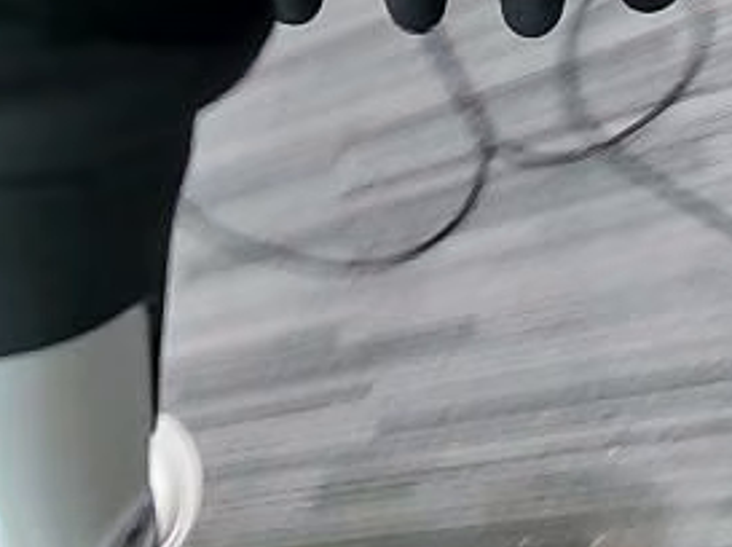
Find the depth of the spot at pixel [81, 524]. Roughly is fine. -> 8 centimetres.
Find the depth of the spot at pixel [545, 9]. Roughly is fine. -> 18 centimetres.
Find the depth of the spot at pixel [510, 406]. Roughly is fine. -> 64 centimetres.
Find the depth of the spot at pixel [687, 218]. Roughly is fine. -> 58 centimetres.
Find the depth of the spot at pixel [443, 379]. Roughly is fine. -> 67 centimetres.
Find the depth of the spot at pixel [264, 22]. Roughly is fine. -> 7 centimetres.
